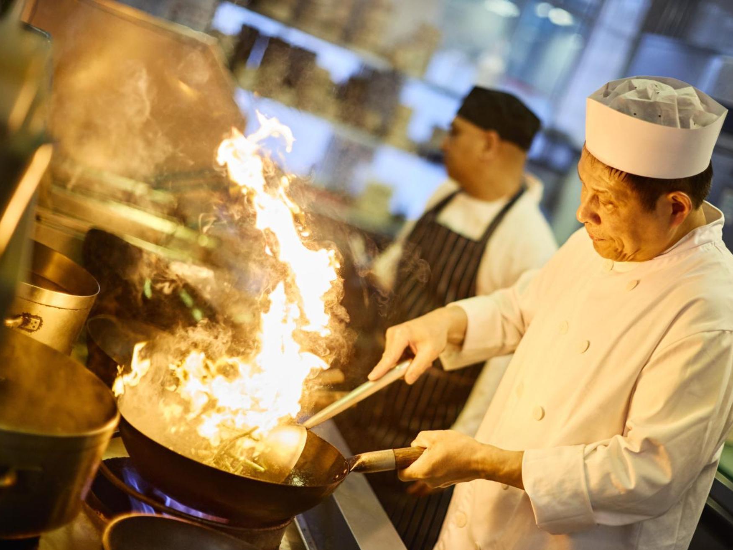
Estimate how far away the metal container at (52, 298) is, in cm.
146.9
